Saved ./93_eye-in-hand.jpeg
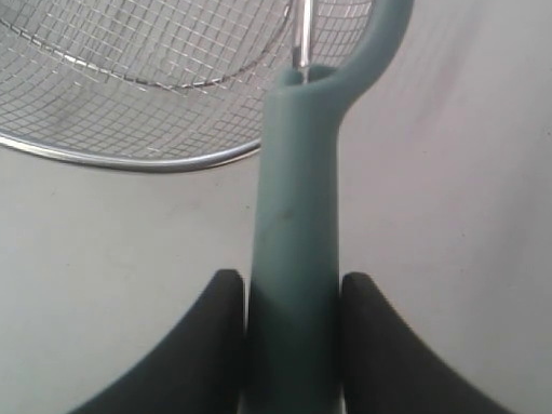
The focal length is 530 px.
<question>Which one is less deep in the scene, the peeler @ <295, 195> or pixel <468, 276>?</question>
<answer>The peeler @ <295, 195></answer>
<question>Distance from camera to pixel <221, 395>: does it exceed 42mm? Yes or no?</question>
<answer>Yes</answer>
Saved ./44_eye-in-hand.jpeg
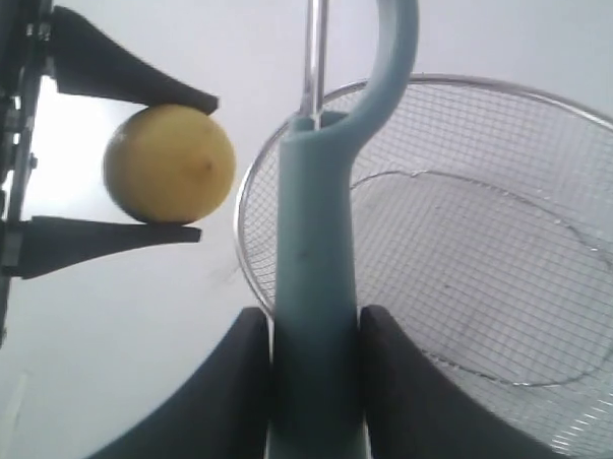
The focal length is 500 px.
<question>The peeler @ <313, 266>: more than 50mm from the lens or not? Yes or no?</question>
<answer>Yes</answer>
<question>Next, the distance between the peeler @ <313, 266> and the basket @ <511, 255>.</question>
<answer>Approx. 282mm</answer>
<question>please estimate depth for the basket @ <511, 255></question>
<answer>Approx. 350mm</answer>
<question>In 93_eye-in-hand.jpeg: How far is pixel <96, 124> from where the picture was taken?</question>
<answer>Approx. 283mm</answer>
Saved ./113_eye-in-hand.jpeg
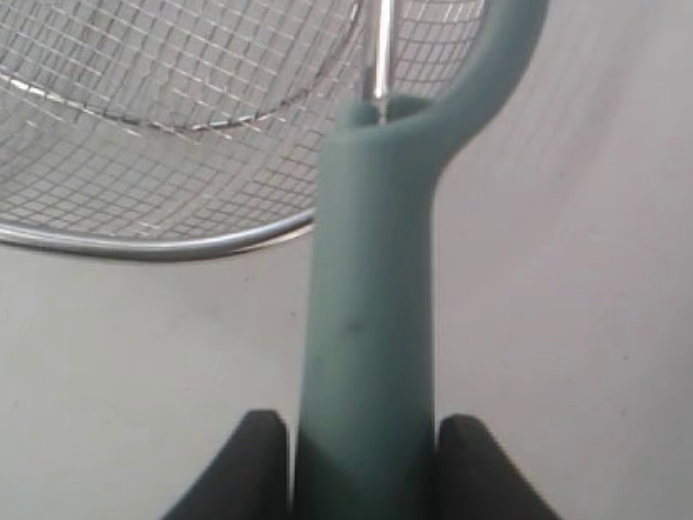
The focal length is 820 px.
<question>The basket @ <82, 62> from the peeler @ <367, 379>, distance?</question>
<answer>Approx. 216mm</answer>
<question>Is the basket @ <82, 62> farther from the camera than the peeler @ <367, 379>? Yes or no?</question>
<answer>Yes</answer>
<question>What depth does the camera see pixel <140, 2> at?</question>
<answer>Approx. 282mm</answer>
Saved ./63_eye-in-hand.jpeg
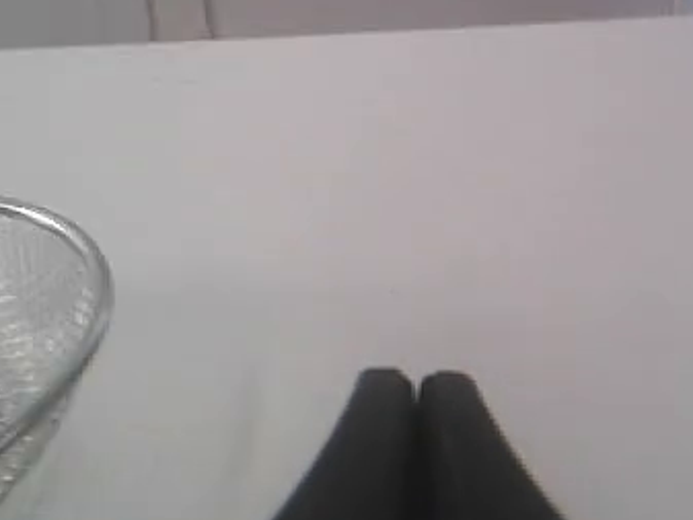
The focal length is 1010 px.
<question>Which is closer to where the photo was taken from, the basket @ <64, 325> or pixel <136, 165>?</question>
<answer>The basket @ <64, 325></answer>
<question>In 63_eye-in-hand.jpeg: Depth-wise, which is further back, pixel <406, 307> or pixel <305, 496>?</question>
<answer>Pixel <406, 307></answer>
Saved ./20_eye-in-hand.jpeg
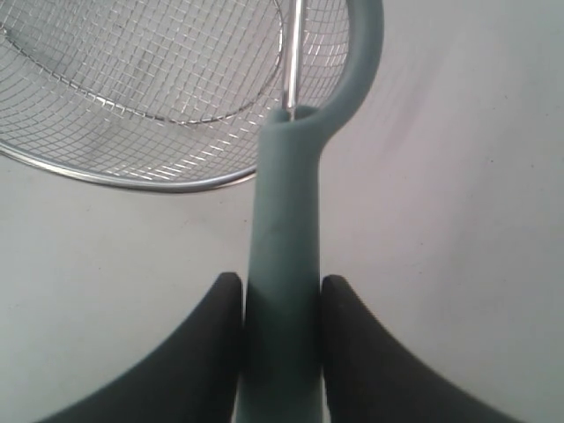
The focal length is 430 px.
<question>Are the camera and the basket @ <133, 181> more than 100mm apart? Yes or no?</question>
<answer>Yes</answer>
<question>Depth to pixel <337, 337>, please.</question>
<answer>Approx. 84mm</answer>
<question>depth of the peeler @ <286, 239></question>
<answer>Approx. 109mm</answer>
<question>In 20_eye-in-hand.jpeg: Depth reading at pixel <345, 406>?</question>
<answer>Approx. 62mm</answer>
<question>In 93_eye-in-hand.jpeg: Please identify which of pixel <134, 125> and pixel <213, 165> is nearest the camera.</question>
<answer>Pixel <213, 165></answer>
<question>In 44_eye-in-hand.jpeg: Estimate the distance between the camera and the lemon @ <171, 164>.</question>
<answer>Approx. 210mm</answer>
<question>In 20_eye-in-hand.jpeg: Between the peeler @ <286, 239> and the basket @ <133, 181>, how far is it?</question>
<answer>Approx. 142mm</answer>
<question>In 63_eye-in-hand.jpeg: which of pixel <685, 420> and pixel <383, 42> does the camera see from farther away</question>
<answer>Pixel <383, 42></answer>
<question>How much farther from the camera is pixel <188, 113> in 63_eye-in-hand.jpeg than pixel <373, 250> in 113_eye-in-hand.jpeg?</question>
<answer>525mm</answer>
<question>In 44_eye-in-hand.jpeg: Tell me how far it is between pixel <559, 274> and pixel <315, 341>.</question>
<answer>Approx. 286mm</answer>
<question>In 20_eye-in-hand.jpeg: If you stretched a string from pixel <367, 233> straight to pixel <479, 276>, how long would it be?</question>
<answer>Approx. 70mm</answer>
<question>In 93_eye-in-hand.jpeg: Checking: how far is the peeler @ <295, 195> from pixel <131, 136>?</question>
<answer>Approx. 191mm</answer>
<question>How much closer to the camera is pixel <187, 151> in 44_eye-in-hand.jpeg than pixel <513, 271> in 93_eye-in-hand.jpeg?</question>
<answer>50mm</answer>
